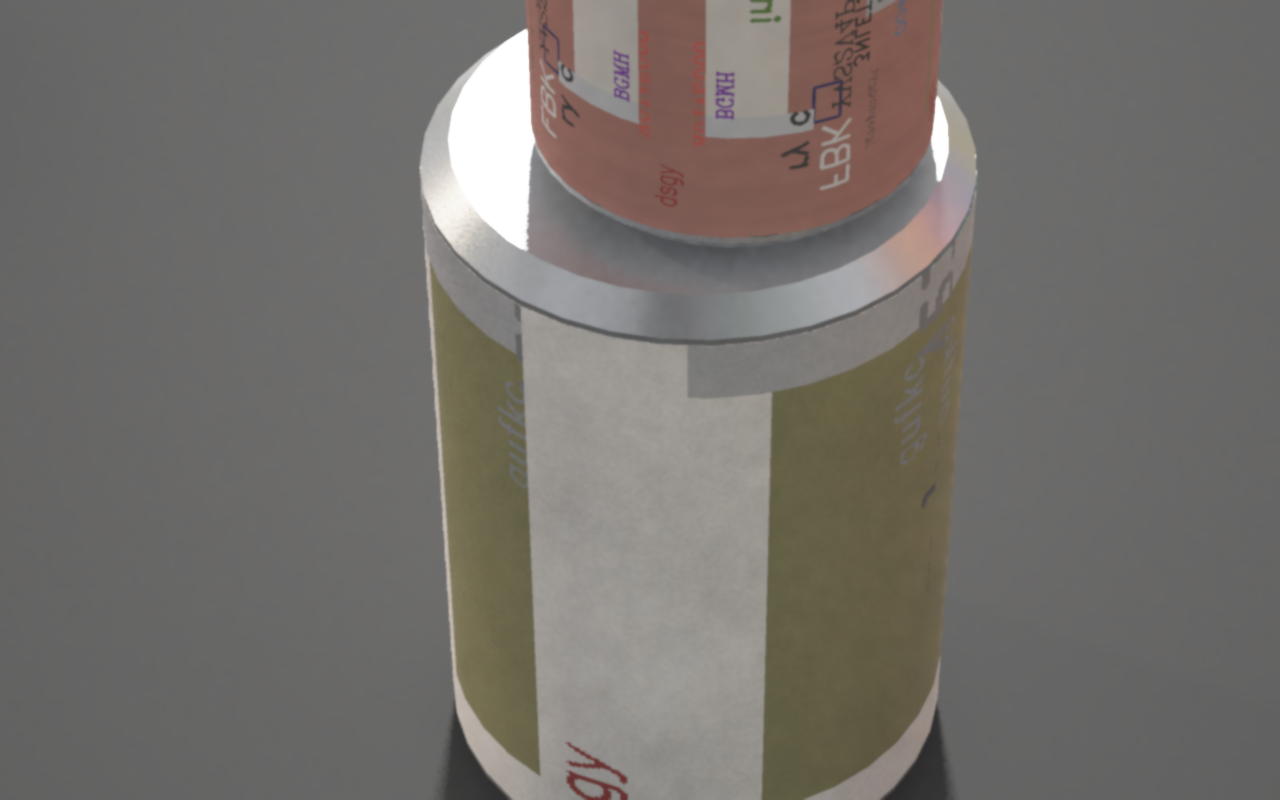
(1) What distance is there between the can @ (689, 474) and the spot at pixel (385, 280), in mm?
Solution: 168
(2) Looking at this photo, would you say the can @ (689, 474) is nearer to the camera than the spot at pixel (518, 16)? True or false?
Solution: true
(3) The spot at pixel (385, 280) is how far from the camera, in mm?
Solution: 592
